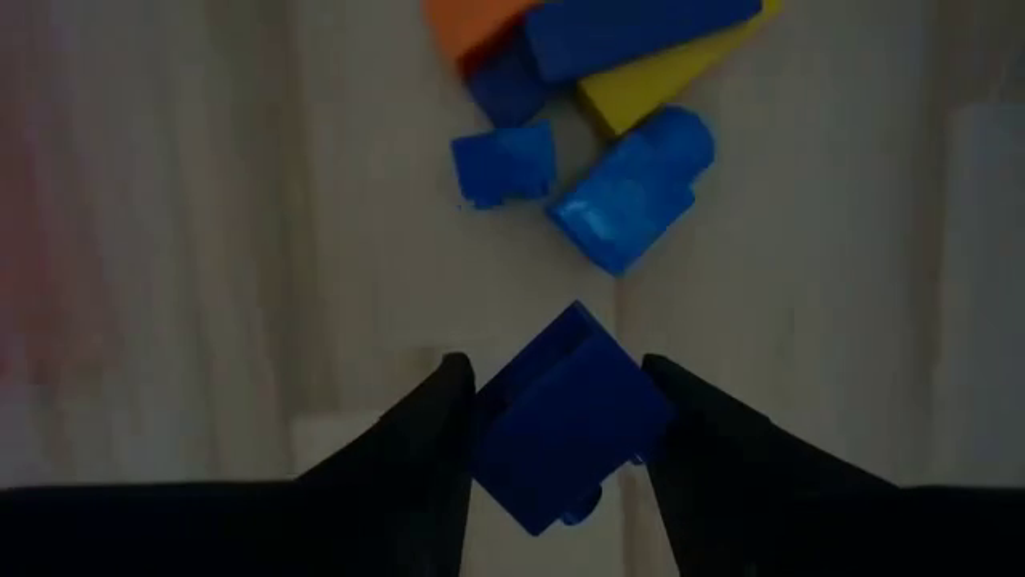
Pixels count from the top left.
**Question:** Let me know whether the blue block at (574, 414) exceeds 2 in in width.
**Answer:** No.

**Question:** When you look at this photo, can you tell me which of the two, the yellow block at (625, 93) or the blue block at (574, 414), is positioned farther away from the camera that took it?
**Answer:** The yellow block.

